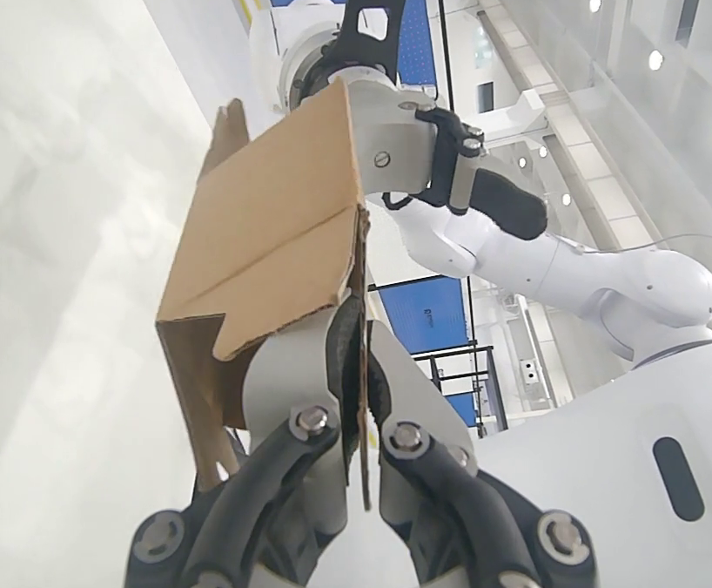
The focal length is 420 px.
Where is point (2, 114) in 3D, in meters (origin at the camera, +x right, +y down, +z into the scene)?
(-0.241, -0.123, 0.283)

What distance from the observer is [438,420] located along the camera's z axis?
0.306ft

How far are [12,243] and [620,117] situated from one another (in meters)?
6.235

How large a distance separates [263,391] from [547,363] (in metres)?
5.666

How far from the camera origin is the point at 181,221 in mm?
488

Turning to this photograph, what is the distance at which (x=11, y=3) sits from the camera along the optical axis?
30.3 centimetres

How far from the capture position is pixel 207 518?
0.070m

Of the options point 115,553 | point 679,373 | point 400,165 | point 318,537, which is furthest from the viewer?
point 679,373

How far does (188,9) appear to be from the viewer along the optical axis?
1.935 meters

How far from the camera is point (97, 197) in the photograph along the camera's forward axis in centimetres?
36.2

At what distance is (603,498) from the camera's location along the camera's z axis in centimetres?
35.4

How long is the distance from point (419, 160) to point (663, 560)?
369mm

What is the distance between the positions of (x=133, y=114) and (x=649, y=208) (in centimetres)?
588.6

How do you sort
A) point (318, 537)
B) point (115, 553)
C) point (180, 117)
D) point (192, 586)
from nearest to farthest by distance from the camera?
point (192, 586) < point (318, 537) < point (115, 553) < point (180, 117)

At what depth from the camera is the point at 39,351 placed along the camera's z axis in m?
0.277

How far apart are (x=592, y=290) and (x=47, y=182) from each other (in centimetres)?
58.0

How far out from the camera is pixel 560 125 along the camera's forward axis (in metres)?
5.690

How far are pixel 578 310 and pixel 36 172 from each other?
600 mm

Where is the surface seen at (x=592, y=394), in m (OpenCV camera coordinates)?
(0.264, 0.111, 0.447)

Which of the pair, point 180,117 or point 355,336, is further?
point 180,117

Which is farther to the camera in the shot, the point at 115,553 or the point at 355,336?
the point at 115,553

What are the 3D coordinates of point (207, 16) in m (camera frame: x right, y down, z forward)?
(-0.729, -1.360, 2.112)

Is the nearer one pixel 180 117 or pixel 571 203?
pixel 180 117
